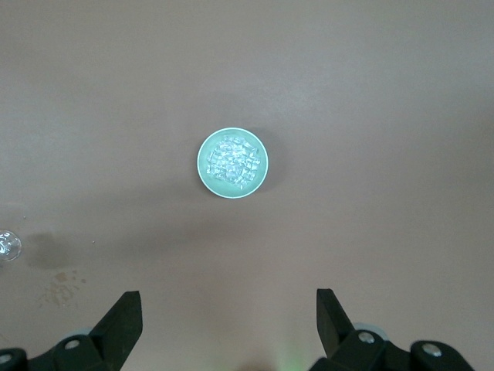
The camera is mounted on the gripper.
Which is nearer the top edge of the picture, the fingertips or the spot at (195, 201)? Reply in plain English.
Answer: The spot at (195, 201) is nearer the top of the picture than the fingertips.
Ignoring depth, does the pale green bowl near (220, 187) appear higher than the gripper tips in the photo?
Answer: yes
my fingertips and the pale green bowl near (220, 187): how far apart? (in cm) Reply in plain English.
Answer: roughly 43.6 centimeters
